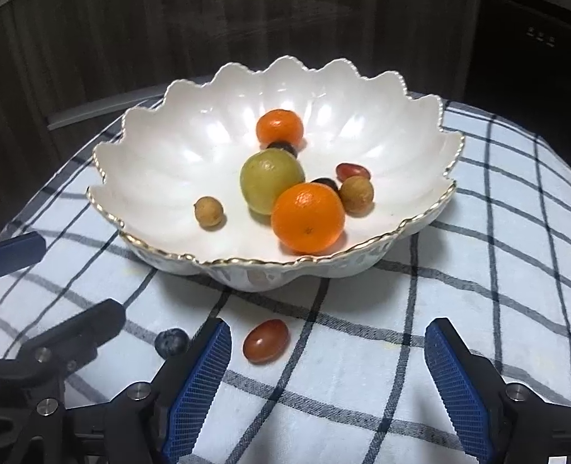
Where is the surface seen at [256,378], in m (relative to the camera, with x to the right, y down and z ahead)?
(-0.018, 0.081, 0.178)

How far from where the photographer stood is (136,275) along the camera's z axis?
0.24 metres

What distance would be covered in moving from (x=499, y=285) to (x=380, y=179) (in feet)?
0.43

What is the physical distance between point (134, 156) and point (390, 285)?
0.762 ft

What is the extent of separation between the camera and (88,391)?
17.2 centimetres

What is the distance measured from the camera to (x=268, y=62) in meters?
0.64

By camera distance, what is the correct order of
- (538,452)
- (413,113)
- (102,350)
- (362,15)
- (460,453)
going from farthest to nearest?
(362,15), (413,113), (102,350), (460,453), (538,452)

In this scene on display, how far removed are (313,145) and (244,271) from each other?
203mm

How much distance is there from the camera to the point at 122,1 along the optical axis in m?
0.50

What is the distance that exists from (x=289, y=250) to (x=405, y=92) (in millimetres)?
185

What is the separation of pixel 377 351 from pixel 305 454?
72mm

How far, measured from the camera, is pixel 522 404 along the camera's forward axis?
6.1cm

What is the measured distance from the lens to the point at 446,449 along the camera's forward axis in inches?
5.25

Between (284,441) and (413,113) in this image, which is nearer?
(284,441)

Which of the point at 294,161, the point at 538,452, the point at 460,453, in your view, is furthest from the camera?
the point at 294,161

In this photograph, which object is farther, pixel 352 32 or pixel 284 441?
pixel 352 32

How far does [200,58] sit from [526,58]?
0.62 metres

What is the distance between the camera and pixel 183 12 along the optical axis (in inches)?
21.24

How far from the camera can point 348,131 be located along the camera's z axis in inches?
12.68

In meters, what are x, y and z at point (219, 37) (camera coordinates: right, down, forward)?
(-0.138, -0.377, 0.588)

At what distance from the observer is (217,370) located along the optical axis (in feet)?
0.34

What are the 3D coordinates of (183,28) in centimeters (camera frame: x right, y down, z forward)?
(-20.9, -39.0, 56.4)
